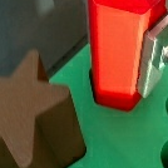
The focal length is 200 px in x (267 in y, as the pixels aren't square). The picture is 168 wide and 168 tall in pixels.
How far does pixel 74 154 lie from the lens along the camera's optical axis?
5.27 inches

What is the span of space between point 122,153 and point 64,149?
0.041 m

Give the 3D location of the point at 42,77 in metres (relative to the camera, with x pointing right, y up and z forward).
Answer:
(-0.025, 0.003, 0.122)

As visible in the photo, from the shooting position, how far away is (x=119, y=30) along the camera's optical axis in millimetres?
124

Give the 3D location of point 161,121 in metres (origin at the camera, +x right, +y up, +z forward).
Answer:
(0.058, -0.021, 0.141)

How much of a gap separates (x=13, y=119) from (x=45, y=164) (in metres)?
0.024

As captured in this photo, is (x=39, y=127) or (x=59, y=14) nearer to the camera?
(x=39, y=127)

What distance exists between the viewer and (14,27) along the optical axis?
0.233 metres

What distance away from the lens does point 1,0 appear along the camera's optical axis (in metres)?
0.229

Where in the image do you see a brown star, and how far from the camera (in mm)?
(23, 126), 100 mm

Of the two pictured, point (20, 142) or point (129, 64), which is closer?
point (20, 142)

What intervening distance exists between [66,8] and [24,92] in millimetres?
166

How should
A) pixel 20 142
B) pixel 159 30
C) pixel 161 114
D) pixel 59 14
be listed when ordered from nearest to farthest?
pixel 20 142
pixel 159 30
pixel 161 114
pixel 59 14

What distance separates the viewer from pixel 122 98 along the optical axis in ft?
0.475

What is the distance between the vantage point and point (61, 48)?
253 mm

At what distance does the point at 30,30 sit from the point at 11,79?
133mm

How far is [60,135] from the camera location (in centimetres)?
11.8

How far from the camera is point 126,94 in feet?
0.470
